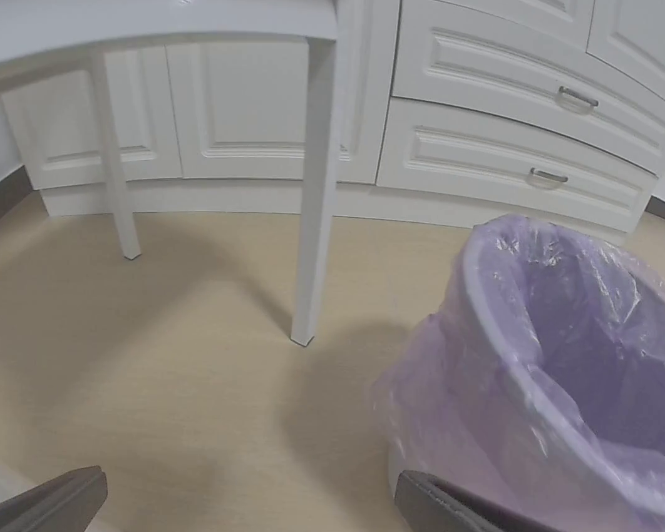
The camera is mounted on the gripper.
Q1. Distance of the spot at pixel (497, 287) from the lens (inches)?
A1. ~7.5 in

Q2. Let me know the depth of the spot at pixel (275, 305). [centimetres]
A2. ~48.7 cm

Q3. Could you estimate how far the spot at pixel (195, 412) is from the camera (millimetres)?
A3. ~322 mm

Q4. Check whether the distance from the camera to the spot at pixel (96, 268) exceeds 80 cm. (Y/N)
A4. N

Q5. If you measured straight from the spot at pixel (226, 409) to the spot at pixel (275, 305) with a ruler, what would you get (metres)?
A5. ~0.189 m

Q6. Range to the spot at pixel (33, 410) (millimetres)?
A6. ~263 mm

